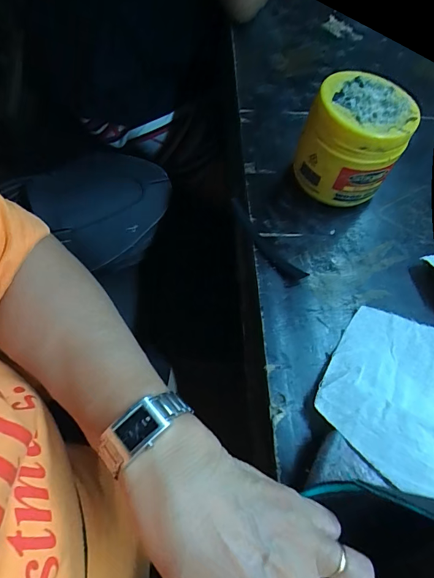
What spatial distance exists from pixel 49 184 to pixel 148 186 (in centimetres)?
13.4

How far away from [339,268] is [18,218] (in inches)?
11.02

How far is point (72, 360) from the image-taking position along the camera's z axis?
8.98 inches

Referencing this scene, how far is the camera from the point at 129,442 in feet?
0.650

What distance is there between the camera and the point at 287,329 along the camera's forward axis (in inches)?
13.02

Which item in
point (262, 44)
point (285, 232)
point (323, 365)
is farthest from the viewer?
point (262, 44)

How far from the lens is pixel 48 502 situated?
217 millimetres

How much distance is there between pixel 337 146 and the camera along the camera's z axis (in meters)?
0.321

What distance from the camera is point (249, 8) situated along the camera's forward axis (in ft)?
1.514

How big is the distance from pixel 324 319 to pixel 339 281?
1.83 inches

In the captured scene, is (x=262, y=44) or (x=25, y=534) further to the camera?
(x=262, y=44)

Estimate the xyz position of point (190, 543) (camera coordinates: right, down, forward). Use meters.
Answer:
(-0.013, 0.124, 0.183)

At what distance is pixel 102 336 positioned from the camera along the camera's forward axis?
240 millimetres

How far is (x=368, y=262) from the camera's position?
0.371 meters

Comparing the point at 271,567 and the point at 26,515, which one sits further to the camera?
the point at 26,515

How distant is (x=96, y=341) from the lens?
236mm

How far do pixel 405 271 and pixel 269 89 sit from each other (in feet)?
0.885

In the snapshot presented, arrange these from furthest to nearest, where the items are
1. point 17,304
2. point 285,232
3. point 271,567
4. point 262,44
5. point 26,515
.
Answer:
1. point 262,44
2. point 285,232
3. point 17,304
4. point 26,515
5. point 271,567

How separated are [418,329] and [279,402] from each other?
0.148 m

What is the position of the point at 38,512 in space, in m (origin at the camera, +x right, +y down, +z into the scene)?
(-0.100, 0.125, 0.210)

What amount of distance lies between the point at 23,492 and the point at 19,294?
0.390ft

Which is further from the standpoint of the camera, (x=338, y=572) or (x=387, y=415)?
(x=387, y=415)

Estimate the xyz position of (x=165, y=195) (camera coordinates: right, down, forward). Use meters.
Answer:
(-0.078, -0.140, 0.563)
